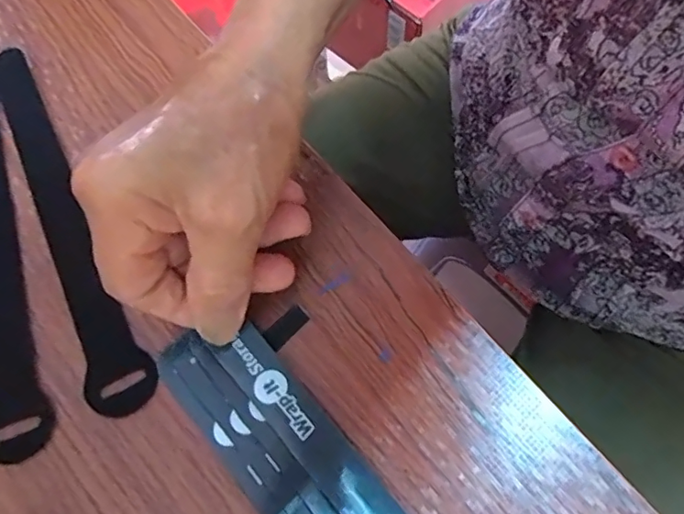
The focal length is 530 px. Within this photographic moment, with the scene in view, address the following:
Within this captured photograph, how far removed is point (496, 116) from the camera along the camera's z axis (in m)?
0.304

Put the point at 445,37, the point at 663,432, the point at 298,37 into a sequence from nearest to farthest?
1. the point at 298,37
2. the point at 663,432
3. the point at 445,37

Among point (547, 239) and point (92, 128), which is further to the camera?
point (547, 239)

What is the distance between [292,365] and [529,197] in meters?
0.171

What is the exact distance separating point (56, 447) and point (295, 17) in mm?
191

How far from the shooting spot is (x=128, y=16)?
29.0cm

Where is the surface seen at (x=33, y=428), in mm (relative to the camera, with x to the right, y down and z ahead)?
(-122, 67, 221)

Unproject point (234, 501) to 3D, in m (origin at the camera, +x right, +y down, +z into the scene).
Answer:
(-0.040, 0.092, 0.207)

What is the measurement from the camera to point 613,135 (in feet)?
0.793

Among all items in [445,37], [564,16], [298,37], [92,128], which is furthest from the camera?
[445,37]

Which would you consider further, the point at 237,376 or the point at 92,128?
the point at 92,128

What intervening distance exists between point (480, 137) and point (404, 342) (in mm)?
164

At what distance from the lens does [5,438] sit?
0.725 feet

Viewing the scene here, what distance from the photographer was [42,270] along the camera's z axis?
244 millimetres

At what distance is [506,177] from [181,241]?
0.204 meters

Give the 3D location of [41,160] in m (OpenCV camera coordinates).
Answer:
(-0.145, -0.047, 0.263)

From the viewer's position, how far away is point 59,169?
0.857 feet

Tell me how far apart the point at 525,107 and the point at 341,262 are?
0.141 m

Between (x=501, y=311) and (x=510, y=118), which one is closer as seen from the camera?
(x=510, y=118)

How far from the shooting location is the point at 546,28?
22.7 cm

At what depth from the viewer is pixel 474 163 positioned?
1.126 feet

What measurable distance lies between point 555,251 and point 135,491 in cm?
24.3

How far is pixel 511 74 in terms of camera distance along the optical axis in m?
0.295
